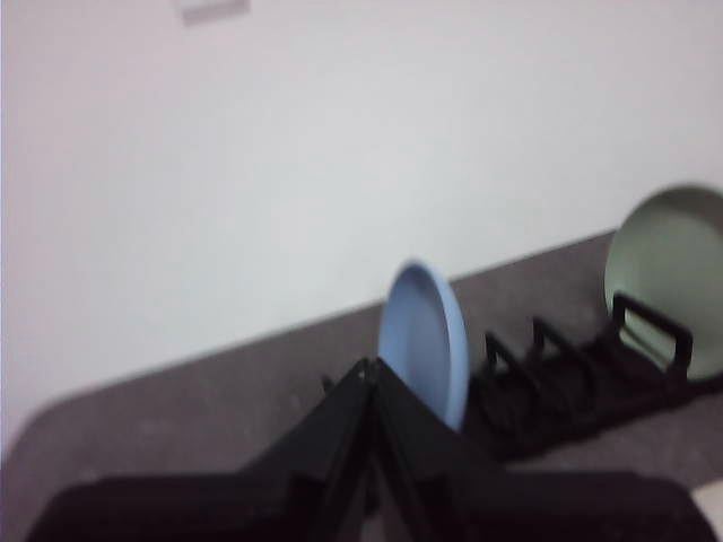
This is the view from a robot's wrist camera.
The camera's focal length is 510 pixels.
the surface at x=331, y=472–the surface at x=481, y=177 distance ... 774 millimetres
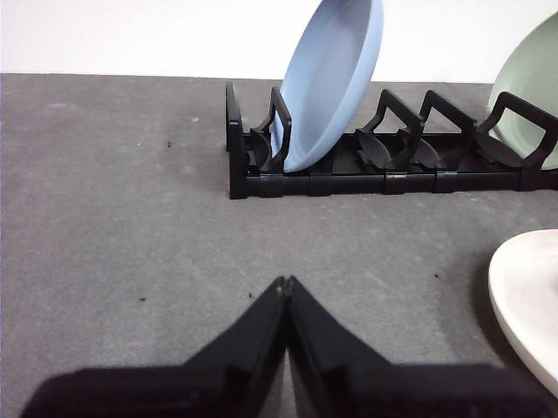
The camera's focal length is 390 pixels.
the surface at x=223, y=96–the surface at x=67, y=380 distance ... 597 millimetres
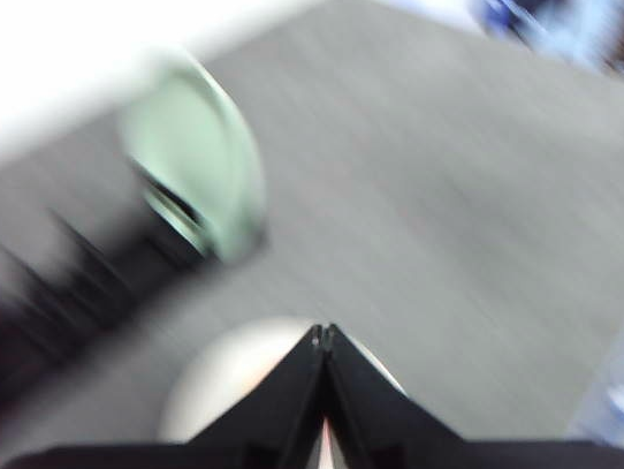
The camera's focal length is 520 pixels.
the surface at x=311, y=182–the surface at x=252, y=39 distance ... 421 millimetres
